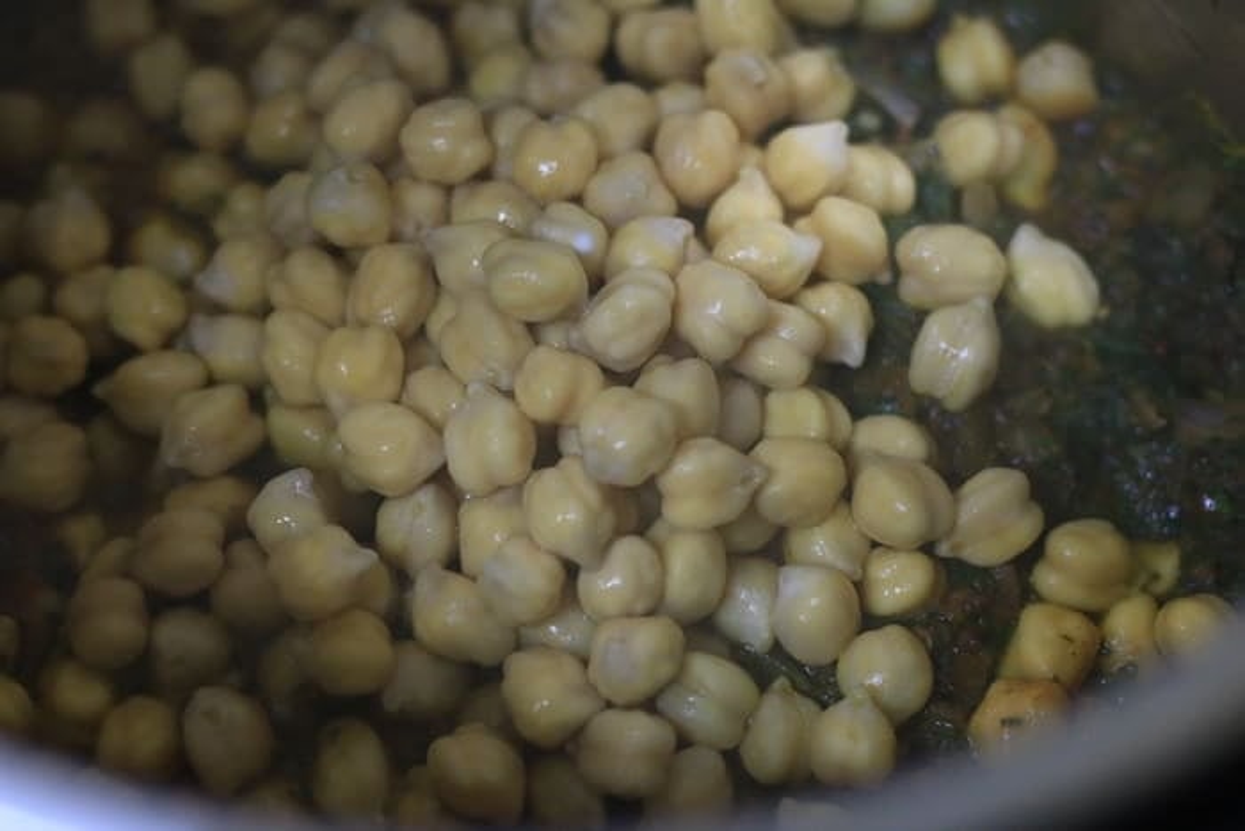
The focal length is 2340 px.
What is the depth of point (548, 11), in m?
0.290
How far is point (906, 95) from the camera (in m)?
0.293
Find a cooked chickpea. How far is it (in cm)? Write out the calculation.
Pixel: (955, 354)
Edge pixels: (938, 399), (980, 298)
Apparent size = √((980 - 938)² + (399 - 298)²) = 109 px
Physical size ≈ 1.3 cm
Depth = focal length × physical size / apparent size = 2340 × 1.3 / 109 = 27.9 cm
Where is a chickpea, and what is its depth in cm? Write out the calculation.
Pixel: (321, 572)
Edge pixels: (274, 582), (377, 557)
Apparent size = √((377 - 274)² + (582 - 557)²) = 106 px
Physical size ≈ 1.1 cm
Depth = focal length × physical size / apparent size = 2340 × 1.1 / 106 = 24.3 cm
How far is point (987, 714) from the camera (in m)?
0.250
